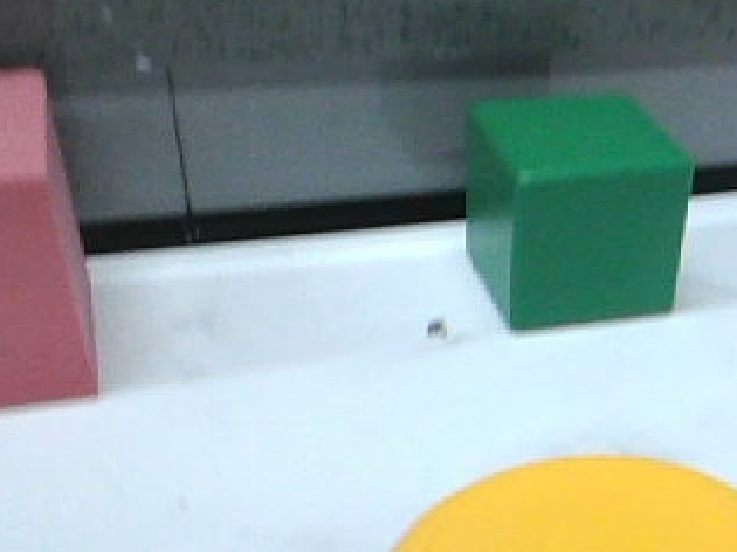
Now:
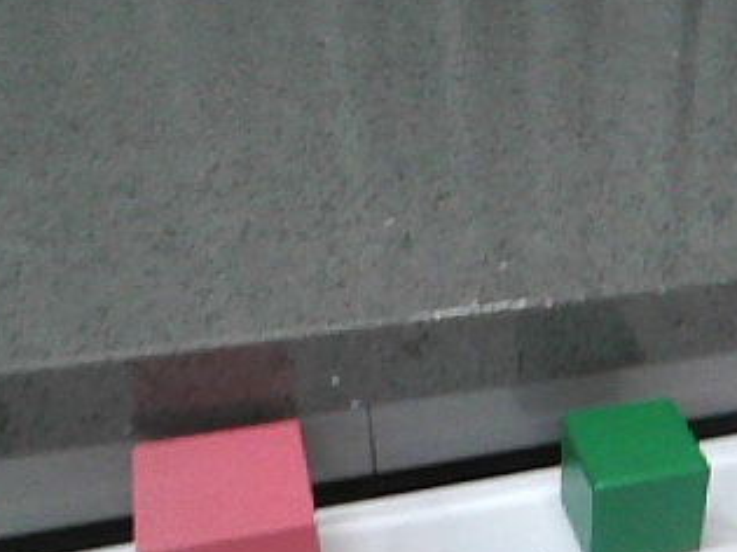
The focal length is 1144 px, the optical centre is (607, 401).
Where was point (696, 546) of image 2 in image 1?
[667, 306]
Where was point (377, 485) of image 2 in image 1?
[191, 230]
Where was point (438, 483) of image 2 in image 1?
[286, 233]
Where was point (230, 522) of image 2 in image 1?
out of view
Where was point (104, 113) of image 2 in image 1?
out of view
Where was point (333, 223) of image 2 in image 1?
out of view
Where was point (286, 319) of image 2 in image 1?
out of view
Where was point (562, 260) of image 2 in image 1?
out of view
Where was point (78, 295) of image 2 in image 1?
out of view
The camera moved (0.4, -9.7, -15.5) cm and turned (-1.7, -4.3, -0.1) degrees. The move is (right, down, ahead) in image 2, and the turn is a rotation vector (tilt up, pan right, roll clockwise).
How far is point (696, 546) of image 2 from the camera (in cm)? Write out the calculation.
Match in image 1: (667, 306)
Lens distortion: small
Corrected for the turn = (667, 306) rotated by (1.7, 4.3, 0.1) degrees = (754, 271)
Parallax in y = 271 - 546 = -275 px
Pixels from centre = 271 - 401 = -130 px
Depth = (focal length * move down - pixels from centre * move ahead) / parallax = (1144 * (-9.7) - (-130) * (-15.5)) / (-275) = (-11096.8 - 2015) / (-275) = -13111.8 / (-275) = 47.7 cm
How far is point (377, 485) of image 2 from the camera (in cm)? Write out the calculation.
Match in image 1: (191, 230)
Lens distortion: small
Corrected for the turn = (191, 230) rotated by (1.7, 4.3, 0.1) degrees = (284, 199)
Parallax in y = 199 - 485 = -286 px
Pixels from centre = 199 - 401 = -202 px
Depth = (focal length * move down - pixels from centre * move ahead) / parallax = (1144 * (-9.7) - (-202) * (-15.5)) / (-286) = (-11096.8 - 3131) / (-286) = -14227.8 / (-286) = 49.7 cm
